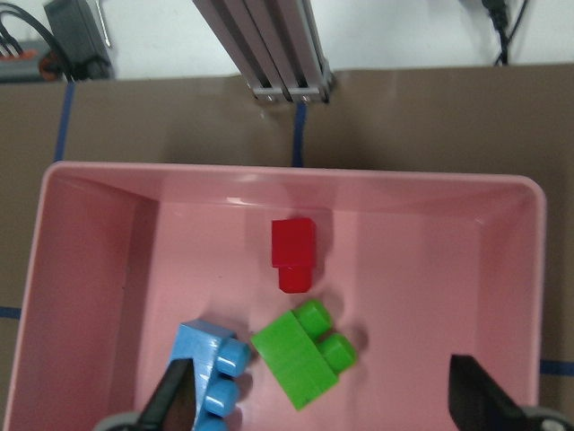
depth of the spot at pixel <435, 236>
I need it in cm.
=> It's about 35 centimetres away.
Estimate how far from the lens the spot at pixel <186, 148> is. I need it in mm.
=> The depth is 391 millimetres.
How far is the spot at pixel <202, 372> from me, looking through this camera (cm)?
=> About 33 centimetres from the camera.
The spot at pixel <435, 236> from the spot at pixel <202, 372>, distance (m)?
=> The distance is about 0.22 metres.
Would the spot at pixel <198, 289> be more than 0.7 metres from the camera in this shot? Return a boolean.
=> False
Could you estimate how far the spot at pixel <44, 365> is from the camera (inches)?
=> Around 12 inches.
